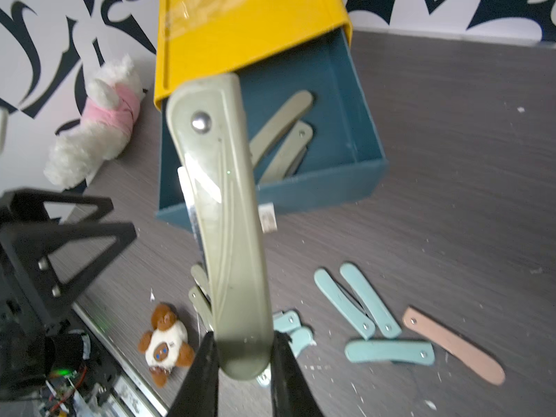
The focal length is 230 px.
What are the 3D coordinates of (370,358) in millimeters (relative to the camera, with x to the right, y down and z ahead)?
(114, 175, 306)

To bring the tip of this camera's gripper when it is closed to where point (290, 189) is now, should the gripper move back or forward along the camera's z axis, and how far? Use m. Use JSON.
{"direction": "forward", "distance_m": 0.087}

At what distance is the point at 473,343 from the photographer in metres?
0.30

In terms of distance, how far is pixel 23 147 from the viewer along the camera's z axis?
43.5cm

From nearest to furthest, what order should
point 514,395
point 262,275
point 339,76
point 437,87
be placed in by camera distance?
point 262,275
point 339,76
point 514,395
point 437,87

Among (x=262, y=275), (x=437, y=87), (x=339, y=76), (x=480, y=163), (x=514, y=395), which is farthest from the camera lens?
(x=437, y=87)

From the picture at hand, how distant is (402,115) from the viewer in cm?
40.7

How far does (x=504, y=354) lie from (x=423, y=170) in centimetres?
22.4

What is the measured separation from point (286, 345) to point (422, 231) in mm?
327

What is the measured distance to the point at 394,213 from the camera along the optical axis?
1.184 feet

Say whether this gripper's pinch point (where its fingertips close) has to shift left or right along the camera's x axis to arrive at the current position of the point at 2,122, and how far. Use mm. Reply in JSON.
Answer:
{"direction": "left", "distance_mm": 178}

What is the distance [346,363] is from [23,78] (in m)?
0.73

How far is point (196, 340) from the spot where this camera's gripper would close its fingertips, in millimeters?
328

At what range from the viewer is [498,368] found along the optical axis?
0.28 m

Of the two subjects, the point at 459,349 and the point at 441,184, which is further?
the point at 441,184

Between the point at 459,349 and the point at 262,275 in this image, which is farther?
the point at 459,349

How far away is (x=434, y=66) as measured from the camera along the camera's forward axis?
42.3 cm

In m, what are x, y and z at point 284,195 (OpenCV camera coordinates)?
(0.004, -0.010, 0.188)

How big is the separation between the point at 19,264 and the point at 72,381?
0.40 m

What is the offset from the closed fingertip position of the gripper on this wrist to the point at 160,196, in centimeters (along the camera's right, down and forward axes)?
(-9.6, -6.1, 10.5)

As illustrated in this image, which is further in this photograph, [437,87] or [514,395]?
[437,87]

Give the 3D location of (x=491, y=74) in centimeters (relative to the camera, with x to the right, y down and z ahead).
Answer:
(32.1, -19.0, 39.7)

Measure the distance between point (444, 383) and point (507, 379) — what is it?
5.9cm

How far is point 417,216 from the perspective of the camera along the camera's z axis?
353 millimetres

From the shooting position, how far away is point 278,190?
0.589 feet

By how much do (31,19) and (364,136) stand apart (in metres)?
0.63

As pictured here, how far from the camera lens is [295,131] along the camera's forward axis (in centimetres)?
23.7
